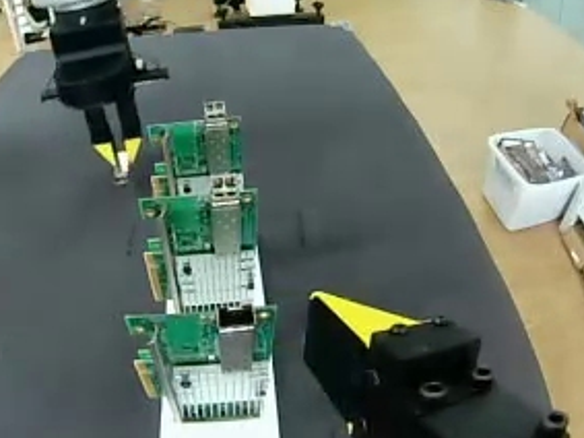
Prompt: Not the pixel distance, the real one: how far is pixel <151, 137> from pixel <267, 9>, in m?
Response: roughly 2.360 meters

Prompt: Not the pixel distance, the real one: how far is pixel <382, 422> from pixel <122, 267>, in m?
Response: roughly 0.340 meters

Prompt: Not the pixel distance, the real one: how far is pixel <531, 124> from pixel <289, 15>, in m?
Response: roughly 1.501 meters

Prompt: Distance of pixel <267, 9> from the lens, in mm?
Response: The depth is 2344 millimeters.

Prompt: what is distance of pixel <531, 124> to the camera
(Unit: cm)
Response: About 190.7 centimeters.

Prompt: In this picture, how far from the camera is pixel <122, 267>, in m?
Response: Roughly 0.373 meters from the viewpoint.

